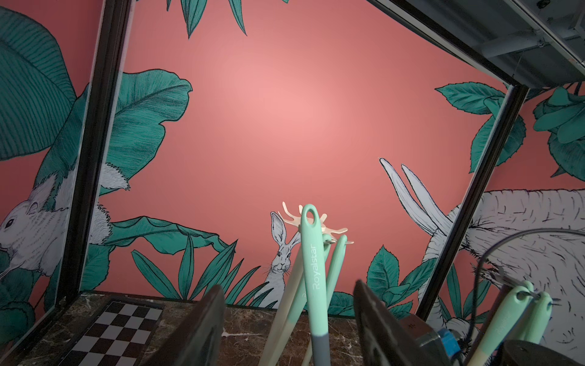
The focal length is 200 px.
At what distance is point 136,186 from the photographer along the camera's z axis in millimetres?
523

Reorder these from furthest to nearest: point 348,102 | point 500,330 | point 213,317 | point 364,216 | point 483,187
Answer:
point 483,187
point 364,216
point 348,102
point 500,330
point 213,317

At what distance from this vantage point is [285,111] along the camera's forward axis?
589 millimetres

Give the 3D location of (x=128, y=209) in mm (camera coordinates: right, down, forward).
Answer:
(-409, 77, 528)

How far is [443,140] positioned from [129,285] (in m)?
1.104

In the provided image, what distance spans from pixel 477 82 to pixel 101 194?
1.226 metres

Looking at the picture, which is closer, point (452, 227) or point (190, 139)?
point (190, 139)

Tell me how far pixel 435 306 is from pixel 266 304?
71.0 cm

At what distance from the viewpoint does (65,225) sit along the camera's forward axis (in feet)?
1.542

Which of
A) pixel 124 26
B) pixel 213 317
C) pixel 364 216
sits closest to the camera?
pixel 213 317

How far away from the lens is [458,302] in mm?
780

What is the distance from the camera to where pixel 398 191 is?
2.466 ft

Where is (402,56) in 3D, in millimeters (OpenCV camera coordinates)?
(371, -365, 658)

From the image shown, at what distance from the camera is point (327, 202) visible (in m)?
0.685

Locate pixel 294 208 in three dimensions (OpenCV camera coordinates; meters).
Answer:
(0.023, 0.093, 0.656)

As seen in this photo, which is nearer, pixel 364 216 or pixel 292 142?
pixel 292 142

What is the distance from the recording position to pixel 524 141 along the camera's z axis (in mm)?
716

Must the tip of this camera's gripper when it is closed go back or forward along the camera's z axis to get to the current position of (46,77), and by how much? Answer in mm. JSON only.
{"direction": "forward", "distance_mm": 236}

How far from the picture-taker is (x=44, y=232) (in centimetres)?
41.4

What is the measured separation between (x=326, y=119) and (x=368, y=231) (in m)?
0.411

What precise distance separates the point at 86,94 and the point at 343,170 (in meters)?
0.672

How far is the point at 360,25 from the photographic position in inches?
23.68

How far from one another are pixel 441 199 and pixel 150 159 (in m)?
0.998

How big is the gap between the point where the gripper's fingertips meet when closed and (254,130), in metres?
0.518

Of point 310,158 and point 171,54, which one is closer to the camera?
point 171,54

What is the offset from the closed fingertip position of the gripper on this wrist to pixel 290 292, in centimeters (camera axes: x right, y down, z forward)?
(0.4, 8.9, 17.0)

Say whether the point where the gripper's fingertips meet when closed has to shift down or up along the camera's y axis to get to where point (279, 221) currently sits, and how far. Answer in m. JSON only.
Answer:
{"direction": "down", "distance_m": 0.079}
